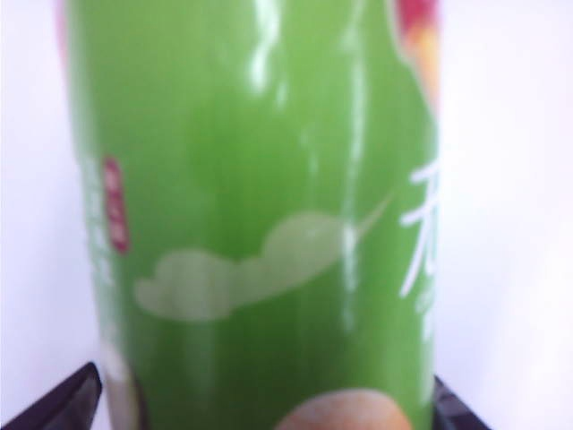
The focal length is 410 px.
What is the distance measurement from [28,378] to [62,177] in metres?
0.06

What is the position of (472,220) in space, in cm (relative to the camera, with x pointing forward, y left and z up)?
(12.2, -5.3, -0.1)

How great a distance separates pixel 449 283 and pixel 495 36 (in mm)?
72

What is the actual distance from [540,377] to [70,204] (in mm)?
154

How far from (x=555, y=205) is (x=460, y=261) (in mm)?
33

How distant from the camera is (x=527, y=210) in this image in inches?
4.82

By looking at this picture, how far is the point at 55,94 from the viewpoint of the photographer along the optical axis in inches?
4.37

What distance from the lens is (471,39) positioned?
0.373 ft

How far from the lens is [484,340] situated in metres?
0.13

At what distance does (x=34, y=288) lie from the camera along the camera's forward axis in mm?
120

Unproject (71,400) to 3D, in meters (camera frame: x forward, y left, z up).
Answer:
(0.082, 0.045, -0.037)

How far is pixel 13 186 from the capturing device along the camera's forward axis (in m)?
0.12

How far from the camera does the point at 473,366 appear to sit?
13.0cm

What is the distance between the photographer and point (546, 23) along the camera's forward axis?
113mm

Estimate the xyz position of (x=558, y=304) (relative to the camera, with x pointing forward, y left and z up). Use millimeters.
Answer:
(128, -83, -28)

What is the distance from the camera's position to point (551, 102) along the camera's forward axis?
11.7cm

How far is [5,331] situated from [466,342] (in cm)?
14.1

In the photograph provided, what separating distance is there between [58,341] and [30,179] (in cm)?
4.9
